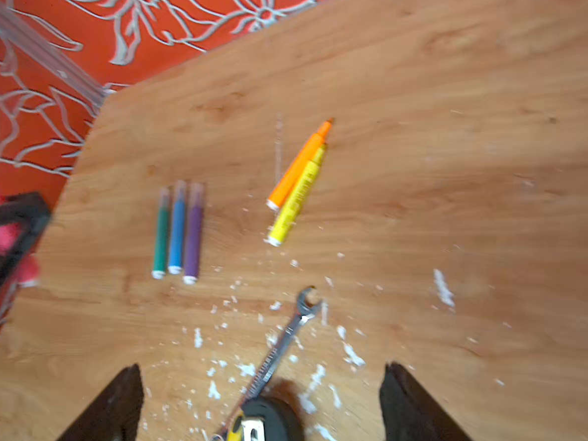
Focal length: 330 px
Suppose the lens faces north horizontally: is the purple marker pen at (195, 220) more to the east or west of the image centre?
=> West.
In a horizontally mirrored copy of this shot, the blue marker pen at (175, 261) sits on which side of the orange pen at (275, 201), left or right?
=> Right.
Would taping a card over the left half of the image leave the purple marker pen at (195, 220) mostly uncovered?
=> No.
After releasing the orange pen at (275, 201), which way in the camera image should the wrist move to get to the blue marker pen at (175, 261), left or right?
=> Left.
